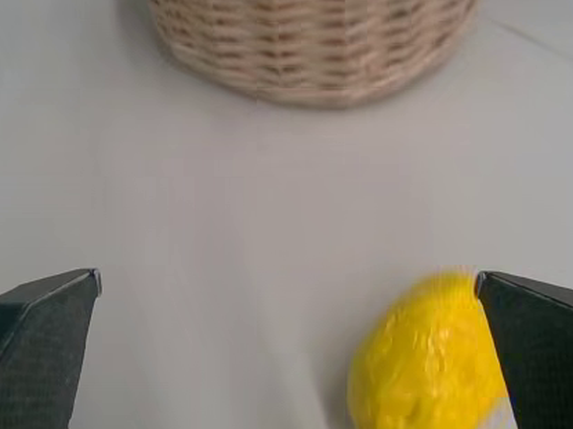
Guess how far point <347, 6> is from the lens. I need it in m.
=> 0.255 m
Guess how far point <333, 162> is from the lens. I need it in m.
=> 0.285 m
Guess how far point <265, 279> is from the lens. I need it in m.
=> 0.245 m
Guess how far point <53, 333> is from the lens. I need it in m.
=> 0.078 m
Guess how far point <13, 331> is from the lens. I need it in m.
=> 0.066 m
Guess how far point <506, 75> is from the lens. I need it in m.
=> 0.321 m
